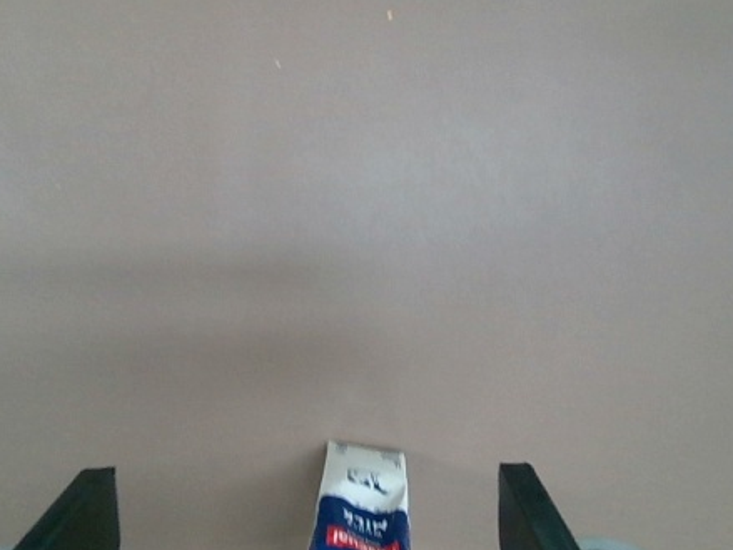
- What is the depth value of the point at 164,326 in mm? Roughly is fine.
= 617
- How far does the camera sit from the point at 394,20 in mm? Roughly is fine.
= 599
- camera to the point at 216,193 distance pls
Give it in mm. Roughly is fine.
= 608
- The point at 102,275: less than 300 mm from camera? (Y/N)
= N
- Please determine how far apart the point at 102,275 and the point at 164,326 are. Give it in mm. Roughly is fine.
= 77
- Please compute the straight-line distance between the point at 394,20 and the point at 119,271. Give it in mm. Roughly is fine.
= 354
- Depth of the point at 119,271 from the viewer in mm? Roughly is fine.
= 611
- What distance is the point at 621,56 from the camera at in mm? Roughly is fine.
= 609
